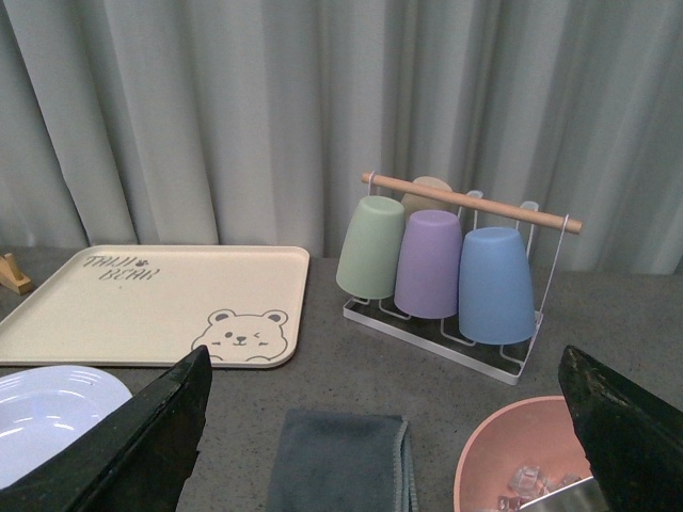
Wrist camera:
Looking through the camera, the grey cloth located at (338, 460) is about 0.375 metres away.
Looking through the camera, the cup rack located at (438, 347) is about 0.500 metres away.
Looking through the camera, the pink bowl located at (512, 458) is about 0.321 metres away.
Looking through the camera, the point at (189, 42) is about 0.563 metres away.
Looking through the camera, the point at (94, 479) is about 0.061 metres away.
Looking through the camera, the point at (499, 47) is about 0.580 metres away.
The estimated distance from the pink bowl located at (512, 458) to the cup rack located at (438, 347) is 0.186 metres.
The point at (37, 251) sits 0.719 metres from the camera.
